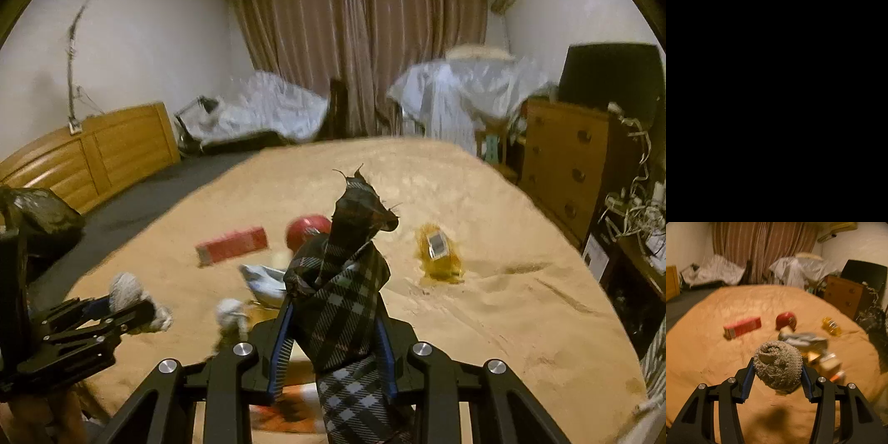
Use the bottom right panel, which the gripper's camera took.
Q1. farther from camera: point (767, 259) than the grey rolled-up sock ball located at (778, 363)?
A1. Yes

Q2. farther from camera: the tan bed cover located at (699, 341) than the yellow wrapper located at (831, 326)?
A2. No

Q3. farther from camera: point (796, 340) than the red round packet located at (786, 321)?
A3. No

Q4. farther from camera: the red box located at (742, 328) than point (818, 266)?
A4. No

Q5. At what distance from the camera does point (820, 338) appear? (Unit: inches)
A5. About 10.0 inches

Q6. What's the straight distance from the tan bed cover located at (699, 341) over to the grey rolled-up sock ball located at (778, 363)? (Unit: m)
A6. About 0.353 metres

